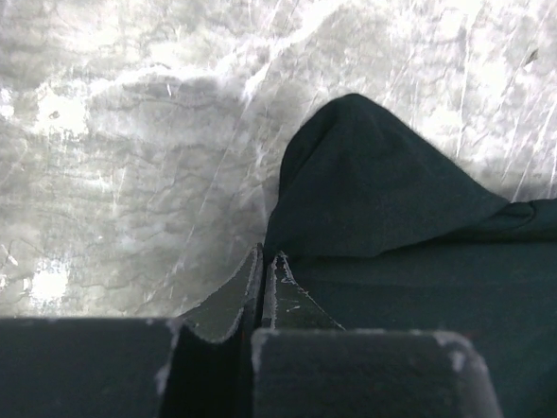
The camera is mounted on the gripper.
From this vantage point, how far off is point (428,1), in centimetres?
20.0 centimetres.

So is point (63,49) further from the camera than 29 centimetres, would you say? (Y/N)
N.

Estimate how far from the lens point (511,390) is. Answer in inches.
Roughly 10.6 inches.

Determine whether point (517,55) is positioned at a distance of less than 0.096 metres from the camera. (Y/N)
N.

